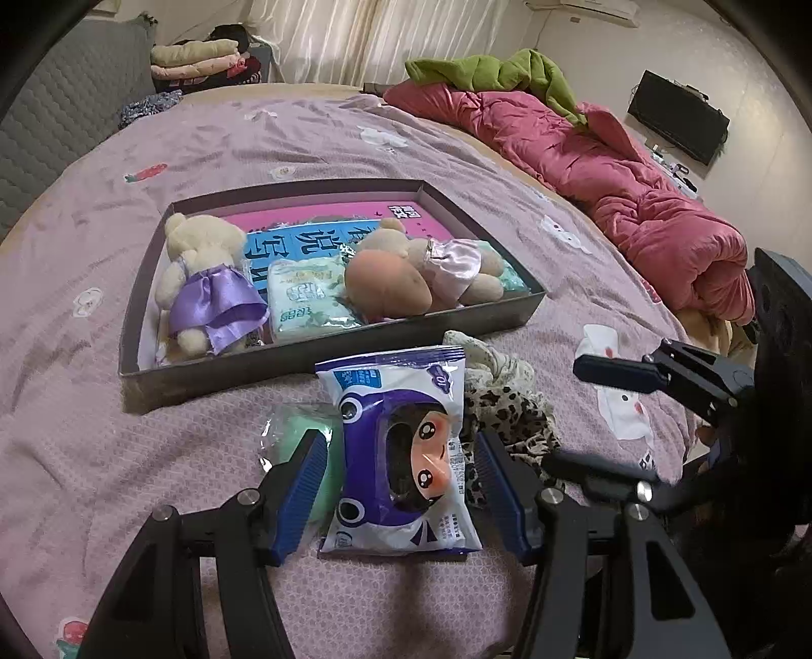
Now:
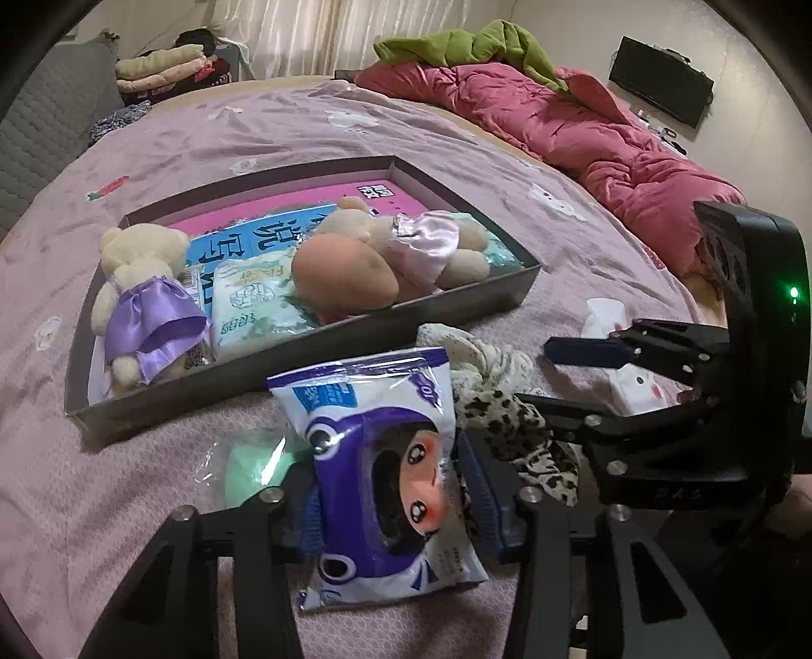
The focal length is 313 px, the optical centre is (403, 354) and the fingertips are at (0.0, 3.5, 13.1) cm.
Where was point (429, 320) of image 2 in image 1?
[453, 328]
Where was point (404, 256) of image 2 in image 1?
[435, 275]
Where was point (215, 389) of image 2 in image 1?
[269, 366]
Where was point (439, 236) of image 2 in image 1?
[465, 261]
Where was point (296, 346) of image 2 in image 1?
[345, 339]
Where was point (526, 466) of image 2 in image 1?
[526, 448]
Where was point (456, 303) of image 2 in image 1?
[474, 318]
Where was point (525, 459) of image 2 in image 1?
[525, 442]
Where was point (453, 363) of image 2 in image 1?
[470, 363]
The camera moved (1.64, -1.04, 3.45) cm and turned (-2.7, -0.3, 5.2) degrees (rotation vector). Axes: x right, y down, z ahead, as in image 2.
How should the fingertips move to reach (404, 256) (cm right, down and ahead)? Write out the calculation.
Same point in image 1: (435, 275)
Lens distortion: small
With the camera's turn undone = (435, 275) rotated by (2.7, 0.3, -5.2) degrees = (429, 256)
Shift in x = 429 − 404 = 25 px
Pixels from centre = 429 − 403 = 26 px
Depth = (focal length × move right − pixels from centre × move ahead) ÷ shift = (313 × 1.64 − 26 × 3.45) ÷ 25 = (513.32 − 89.7) ÷ 25 = 423.62 ÷ 25 = 16.9 cm
Right of the camera ≈ 0.1 cm
Down from the camera ≈ -5.5 cm
Offset = (right, down, depth) − fingertips = (0.1, -5.5, 16.9) − (0.0, 3.5, 13.1) = (0.1, -9.0, 3.8) cm
If I closed now, would that point be between the fingertips? no
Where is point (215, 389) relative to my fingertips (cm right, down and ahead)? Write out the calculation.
Same point in image 1: (269, 366)
Lens distortion: too large to triangulate
Depth by eye ≈ 12.3 cm
Right of the camera ≈ -8.5 cm
Down from the camera ≈ 1.6 cm
Offset = (right, down, depth) − fingertips = (-8.5, 1.6, 12.3) − (0.0, 3.5, 13.1) = (-8.5, -1.9, -0.8) cm
If I closed now, would that point be between the fingertips? no
